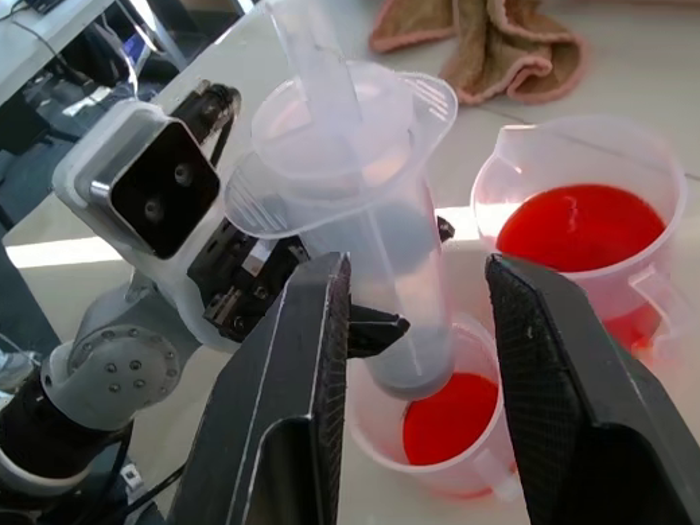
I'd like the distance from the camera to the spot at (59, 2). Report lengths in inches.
Roughly 46.4 inches.

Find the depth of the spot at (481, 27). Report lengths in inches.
Roughly 18.3 inches.

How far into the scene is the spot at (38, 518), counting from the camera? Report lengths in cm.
Roughly 32.3 centimeters.

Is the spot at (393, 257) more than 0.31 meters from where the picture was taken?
No.

